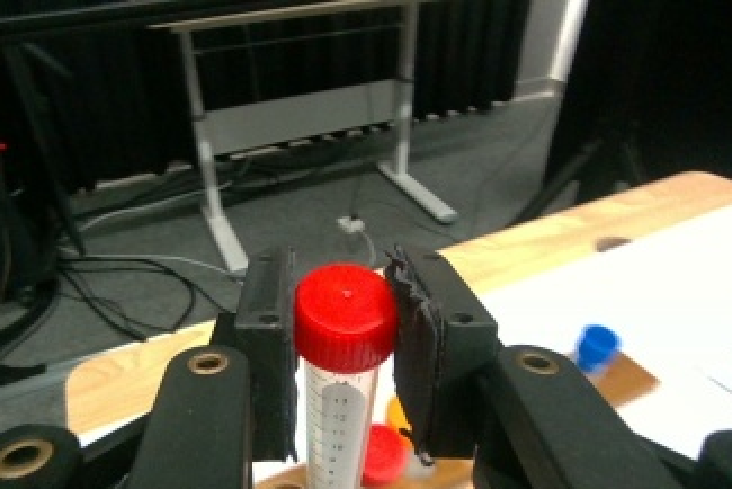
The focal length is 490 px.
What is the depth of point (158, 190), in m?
1.999
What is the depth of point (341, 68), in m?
2.011
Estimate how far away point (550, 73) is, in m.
2.656
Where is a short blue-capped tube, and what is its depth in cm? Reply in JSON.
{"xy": [597, 348], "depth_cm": 21.5}
